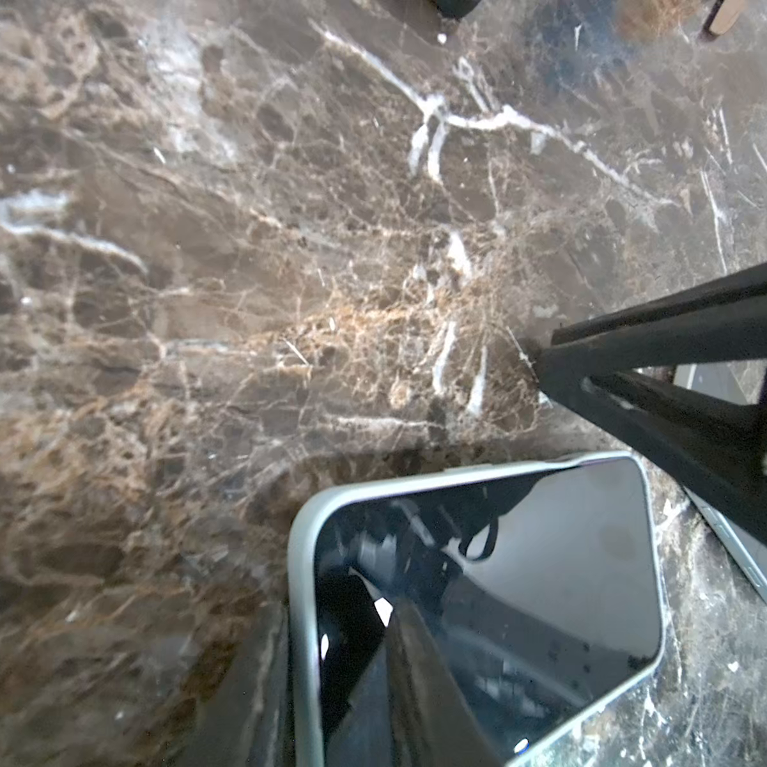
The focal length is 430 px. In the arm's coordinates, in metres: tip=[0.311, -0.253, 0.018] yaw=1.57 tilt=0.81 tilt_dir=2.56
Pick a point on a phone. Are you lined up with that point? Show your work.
Phone: pixel (516, 550)
Where the gripper would land, going straight down: (330, 632)
Error right in the picture: about 0.060 m
Error up in the picture: about 0.011 m
Picture right, in the arm's axes = (cos(yaw), sin(yaw)) = (cos(1.57), sin(1.57)) = (0.001, 1.000)
Picture up, in the arm's axes = (-sin(yaw), cos(yaw)) = (-1.000, 0.001)
Move = error right * picture right + error up * picture up = 0.060 * (0.001, 1.000) + 0.011 * (-1.000, 0.001) = (-0.011, 0.060) m
New position = tip + move = (0.311, -0.253) + (-0.011, 0.060) = (0.300, -0.193) m
Length of the move = sqrt((-0.011)^2 + 0.060^2) = 0.061 m
Lined up (within 0.02 m)? 0.061 >= 0.02, so no
